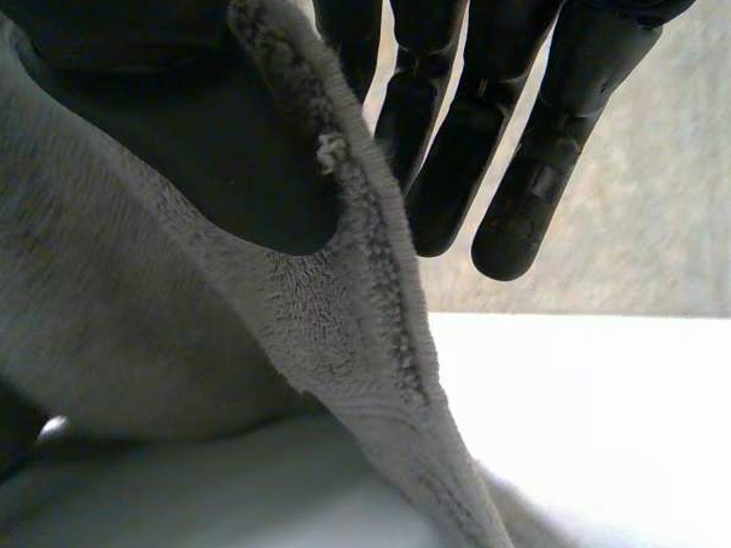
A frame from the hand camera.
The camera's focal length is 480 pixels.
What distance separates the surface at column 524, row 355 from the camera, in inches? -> 15.6 in
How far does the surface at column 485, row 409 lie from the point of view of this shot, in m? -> 0.281 m
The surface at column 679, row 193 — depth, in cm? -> 49.1 cm
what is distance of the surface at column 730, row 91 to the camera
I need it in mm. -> 455 mm
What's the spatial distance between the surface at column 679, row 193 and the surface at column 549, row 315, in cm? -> 19.1 cm
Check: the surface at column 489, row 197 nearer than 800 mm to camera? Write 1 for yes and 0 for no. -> 1
